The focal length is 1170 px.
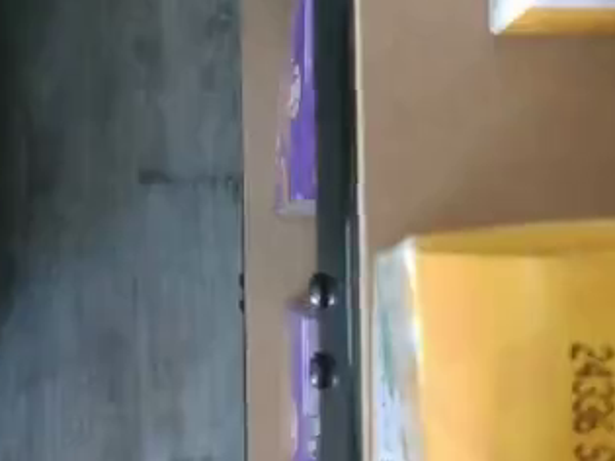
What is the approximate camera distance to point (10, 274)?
0.979 m

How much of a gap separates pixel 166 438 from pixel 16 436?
0.398 ft

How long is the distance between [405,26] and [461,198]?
0.132 feet

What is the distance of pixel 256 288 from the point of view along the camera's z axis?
92.2 centimetres

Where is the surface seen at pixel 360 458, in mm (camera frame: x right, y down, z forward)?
(12, 51, 267)

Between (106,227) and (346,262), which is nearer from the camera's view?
(346,262)

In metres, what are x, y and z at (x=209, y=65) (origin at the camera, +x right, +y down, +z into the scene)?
(-0.084, -0.141, 1.001)

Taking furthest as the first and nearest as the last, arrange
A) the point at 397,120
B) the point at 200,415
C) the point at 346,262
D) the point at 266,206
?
the point at 200,415 → the point at 266,206 → the point at 346,262 → the point at 397,120

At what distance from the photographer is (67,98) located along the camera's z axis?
98.9 centimetres

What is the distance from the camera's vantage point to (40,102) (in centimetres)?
98.7

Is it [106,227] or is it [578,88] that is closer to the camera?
[578,88]

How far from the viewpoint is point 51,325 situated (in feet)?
3.217

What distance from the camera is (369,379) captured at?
10.17 inches

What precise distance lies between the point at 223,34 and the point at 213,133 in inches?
3.41

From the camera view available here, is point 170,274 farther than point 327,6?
Yes

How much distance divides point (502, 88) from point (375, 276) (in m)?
0.056

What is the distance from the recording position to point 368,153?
259mm

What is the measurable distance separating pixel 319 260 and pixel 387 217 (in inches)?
2.42

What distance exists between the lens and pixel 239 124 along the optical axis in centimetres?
100.1

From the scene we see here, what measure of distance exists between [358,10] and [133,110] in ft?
2.466

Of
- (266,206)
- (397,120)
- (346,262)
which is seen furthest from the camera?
(266,206)

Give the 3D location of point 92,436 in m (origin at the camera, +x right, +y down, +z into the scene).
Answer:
(-0.176, 0.168, 0.980)

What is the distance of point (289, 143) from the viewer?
2.519ft
